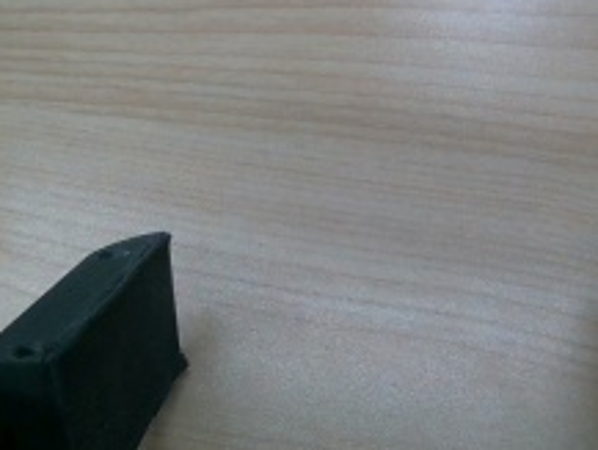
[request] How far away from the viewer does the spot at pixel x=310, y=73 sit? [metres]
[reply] Approx. 0.138 metres
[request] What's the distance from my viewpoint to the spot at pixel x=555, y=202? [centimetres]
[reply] Approx. 11.6 centimetres
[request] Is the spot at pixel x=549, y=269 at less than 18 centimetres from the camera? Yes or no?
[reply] Yes
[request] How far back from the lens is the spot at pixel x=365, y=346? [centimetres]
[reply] Approx. 10.6 centimetres
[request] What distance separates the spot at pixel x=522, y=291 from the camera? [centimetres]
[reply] Approx. 10.8 centimetres
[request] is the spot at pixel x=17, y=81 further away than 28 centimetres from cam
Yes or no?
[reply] No
